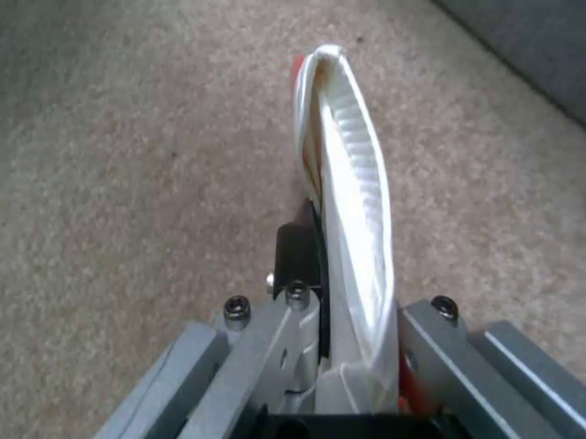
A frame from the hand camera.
(1) What distance is pixel (57, 120) from the camera at?
A) 0.177 meters
B) 0.345 meters
C) 0.675 meters
D) 1.319 meters
Solution: A
(2) Given pixel (259, 221) and pixel (210, 72), return the one closer to the camera.
A) pixel (259, 221)
B) pixel (210, 72)
Solution: A
(3) In the actual world, pixel (213, 188) is how far from pixel (210, 72)?
A) 0.116 meters
B) 0.065 meters
C) 0.036 meters
D) 0.020 meters
Solution: B
(4) Say the depth of pixel (48, 68).
A) 0.187 meters
B) 0.384 meters
Solution: A
(5) Camera distance of pixel (213, 188)?
A) 0.535 meters
B) 0.950 meters
C) 0.302 meters
D) 0.170 meters
Solution: D
(6) Give me the depth of pixel (553, 124).
A) 0.198 meters
B) 0.312 meters
C) 0.125 meters
Solution: A
(7) Would you say pixel (445, 204) sits under 0.3 meters away from the camera?
A) No
B) Yes
Solution: B
